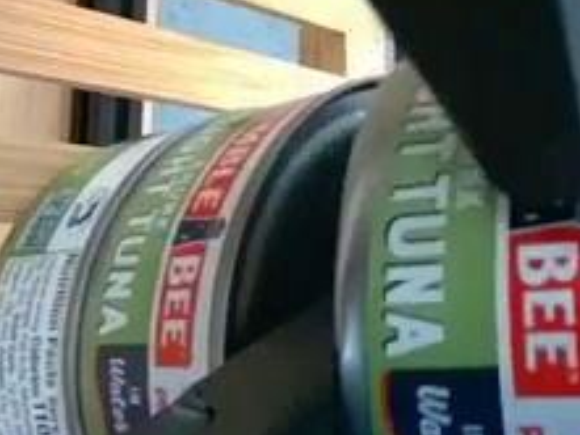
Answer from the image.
**How much larger is the depth of the spot at (x=290, y=189) than that of the spot at (x=258, y=394)?
Options: 0.013 meters | 0.025 meters | 0.047 meters**
0.047 meters

**what depth is the spot at (x=497, y=187) at
Options: 0.081 meters | 0.042 meters**
0.081 meters

**Compare the depth of the spot at (x=32, y=420) and the spot at (x=17, y=210). Which is farther?
Options: the spot at (x=17, y=210) | the spot at (x=32, y=420)**
the spot at (x=17, y=210)

**Need depth of the spot at (x=541, y=64) from the camera.
Options: 0.042 meters | 0.071 meters**
0.071 meters

**Is the spot at (x=87, y=378) less than 0.091 meters out from the lens?
Options: Yes | No**
No

**Tell me how far it is between the spot at (x=541, y=64) and the spot at (x=497, y=187). [metres]**
0.015 meters.

